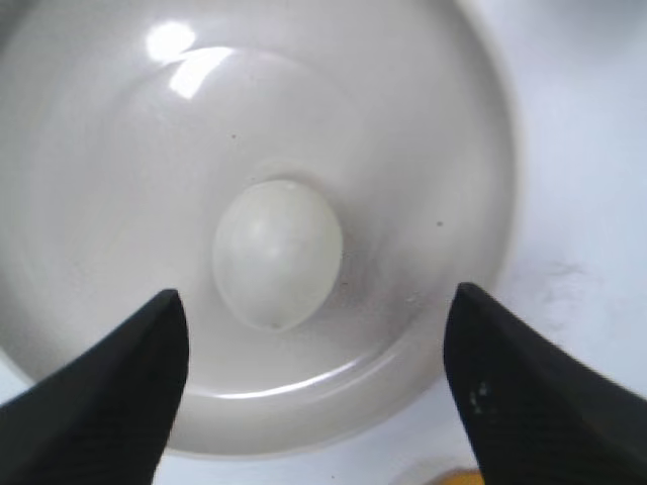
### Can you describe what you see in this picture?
A pale, rounded, egg-like object sits in a shiny light grey dish on a whitish surface, with my two dark gripper fingers at the lower edge of the view.

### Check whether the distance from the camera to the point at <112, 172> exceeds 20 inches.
no

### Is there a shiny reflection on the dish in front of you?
Yes, there is.

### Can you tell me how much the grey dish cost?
No, I can't tell its price.

